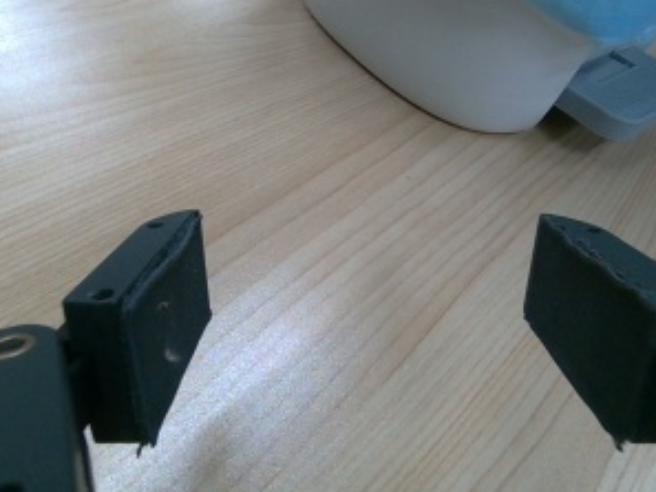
I'm wondering how far point [500, 131] is from point [341, 475]. Give it in cm.
17.0

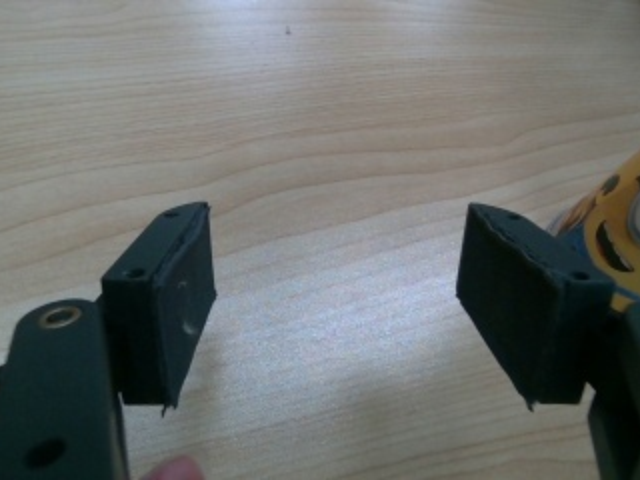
I'm wondering how far point [547, 229] is from point [131, 219]. Give it in cm.
15.5

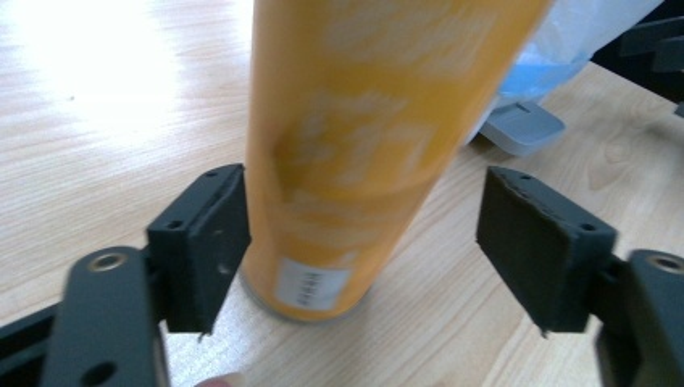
I'm wondering how far point [470, 328] is from point [600, 137]. Give it in cm.
27.1

